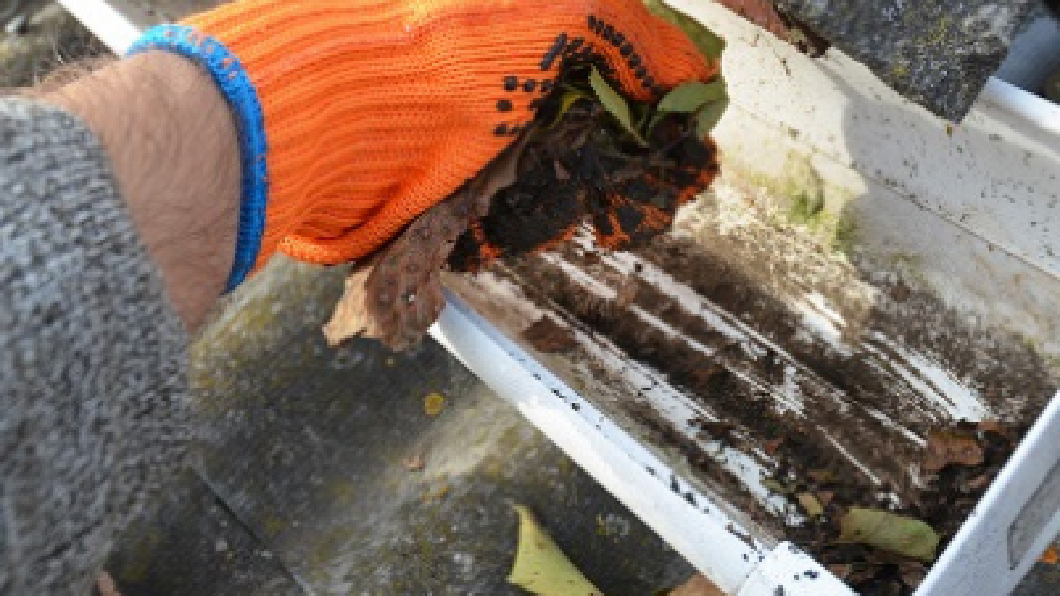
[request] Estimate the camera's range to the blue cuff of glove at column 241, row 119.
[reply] It's 0.518 m away.
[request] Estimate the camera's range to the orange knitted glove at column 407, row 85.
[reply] It's 0.560 m away.
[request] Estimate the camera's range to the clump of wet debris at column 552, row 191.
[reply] It's 0.627 m away.
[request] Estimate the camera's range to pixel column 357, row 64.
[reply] It's 0.548 m away.
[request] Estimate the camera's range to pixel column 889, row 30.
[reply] It's 0.512 m away.
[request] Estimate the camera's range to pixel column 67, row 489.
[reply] It's 0.409 m away.
